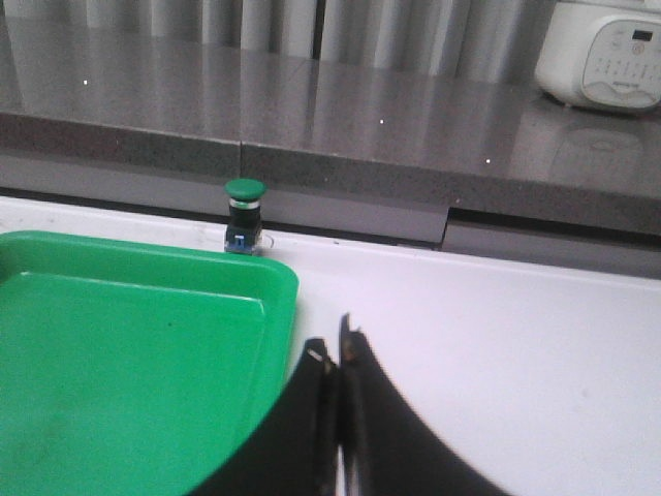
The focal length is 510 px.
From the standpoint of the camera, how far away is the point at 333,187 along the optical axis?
1.737 feet

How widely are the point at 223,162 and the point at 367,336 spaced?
23.7cm

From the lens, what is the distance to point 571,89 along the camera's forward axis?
873 millimetres

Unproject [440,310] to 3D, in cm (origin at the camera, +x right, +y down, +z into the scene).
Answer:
(10.2, 6.7, 46.0)

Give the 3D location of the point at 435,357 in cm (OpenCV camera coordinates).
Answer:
(8.5, 9.5, 39.9)

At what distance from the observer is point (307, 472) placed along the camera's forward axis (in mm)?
65

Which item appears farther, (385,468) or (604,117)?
(604,117)

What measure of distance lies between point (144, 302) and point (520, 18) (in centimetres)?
100.5

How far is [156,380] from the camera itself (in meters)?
0.34

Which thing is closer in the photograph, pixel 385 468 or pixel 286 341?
pixel 385 468

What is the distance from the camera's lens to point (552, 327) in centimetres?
45.7

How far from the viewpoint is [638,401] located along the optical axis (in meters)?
0.38

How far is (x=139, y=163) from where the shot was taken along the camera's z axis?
20.96 inches

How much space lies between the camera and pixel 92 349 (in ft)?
1.18

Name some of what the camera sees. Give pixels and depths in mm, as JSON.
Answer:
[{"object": "green tray", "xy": [145, 372], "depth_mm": 347}, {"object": "green button", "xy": [245, 213], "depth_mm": 467}, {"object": "white appliance", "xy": [607, 54], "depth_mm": 829}]

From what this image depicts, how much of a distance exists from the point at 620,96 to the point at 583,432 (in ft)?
2.28

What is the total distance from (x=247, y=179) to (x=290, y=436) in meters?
0.47

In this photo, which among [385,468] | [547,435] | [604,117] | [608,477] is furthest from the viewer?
[604,117]
